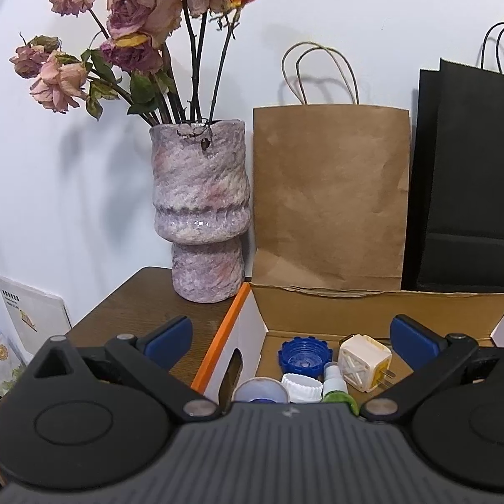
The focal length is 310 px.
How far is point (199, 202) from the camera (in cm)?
35.1
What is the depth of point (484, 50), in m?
0.328
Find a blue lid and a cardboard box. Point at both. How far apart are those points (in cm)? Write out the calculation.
Blue lid: at (301, 356), depth ≈ 29.5 cm
Cardboard box: at (264, 317), depth ≈ 34.8 cm
Offset across the image ≈ 5.0 cm
Depth offset = 34.8 - 29.5 = 5.3 cm
Total distance = √(offset across the image² + depth offset²) = √(5.0² + 5.3²) = 7.3 cm
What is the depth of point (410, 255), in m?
0.401
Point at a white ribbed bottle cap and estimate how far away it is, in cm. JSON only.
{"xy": [304, 388], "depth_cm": 24.2}
